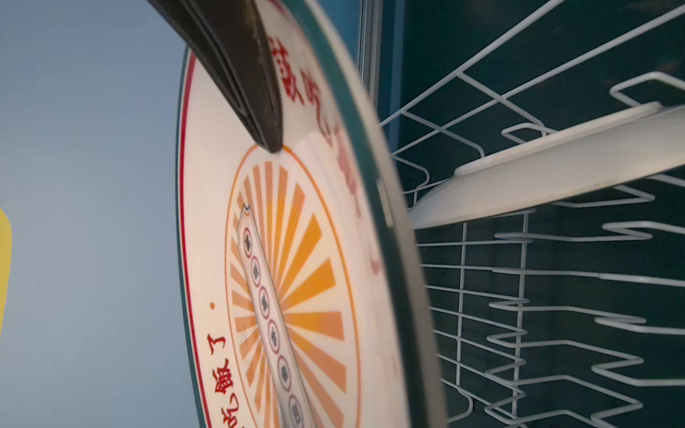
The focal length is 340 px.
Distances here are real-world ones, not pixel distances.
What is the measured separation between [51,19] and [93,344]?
0.345 m

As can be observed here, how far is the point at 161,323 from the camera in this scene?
0.434 metres

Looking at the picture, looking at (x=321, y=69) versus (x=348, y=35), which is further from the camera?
(x=348, y=35)

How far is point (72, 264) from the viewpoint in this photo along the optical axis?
16.08 inches

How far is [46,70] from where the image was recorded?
0.417 m

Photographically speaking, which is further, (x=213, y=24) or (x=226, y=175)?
(x=226, y=175)

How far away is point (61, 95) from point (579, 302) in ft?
1.853

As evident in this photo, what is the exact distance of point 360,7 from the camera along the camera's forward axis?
0.539 metres

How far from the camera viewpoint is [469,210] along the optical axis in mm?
158

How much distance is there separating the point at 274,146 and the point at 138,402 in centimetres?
45.2

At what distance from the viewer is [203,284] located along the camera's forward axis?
7.23 inches

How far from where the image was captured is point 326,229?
8.2 cm

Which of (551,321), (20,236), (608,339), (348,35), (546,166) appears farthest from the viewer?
(348,35)

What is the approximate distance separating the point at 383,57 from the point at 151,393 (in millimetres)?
539

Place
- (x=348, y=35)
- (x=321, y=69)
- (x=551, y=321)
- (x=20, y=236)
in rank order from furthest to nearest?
(x=348, y=35) → (x=20, y=236) → (x=551, y=321) → (x=321, y=69)

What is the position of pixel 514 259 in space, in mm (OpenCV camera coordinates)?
(170, 43, 319)

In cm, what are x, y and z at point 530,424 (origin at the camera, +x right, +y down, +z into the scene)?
(17.0, 17.8, 28.1)

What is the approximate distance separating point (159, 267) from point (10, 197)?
157 millimetres

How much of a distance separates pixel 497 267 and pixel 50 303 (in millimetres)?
487

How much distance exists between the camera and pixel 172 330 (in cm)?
43.6

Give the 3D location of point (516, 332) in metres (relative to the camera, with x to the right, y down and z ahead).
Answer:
(0.166, 0.106, 0.304)

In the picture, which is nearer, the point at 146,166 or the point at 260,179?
the point at 260,179

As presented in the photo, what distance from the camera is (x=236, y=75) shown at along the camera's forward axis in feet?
0.277
